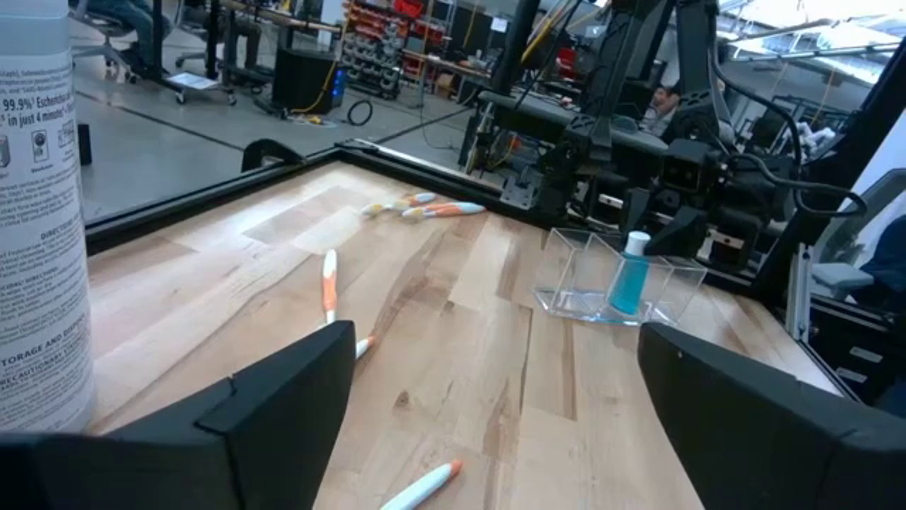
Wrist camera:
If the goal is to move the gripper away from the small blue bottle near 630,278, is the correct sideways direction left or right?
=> left
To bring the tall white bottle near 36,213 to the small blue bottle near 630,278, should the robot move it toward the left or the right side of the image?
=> right
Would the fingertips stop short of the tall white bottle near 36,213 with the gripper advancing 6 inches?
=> nope
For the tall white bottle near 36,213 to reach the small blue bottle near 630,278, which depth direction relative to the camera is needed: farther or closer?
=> farther
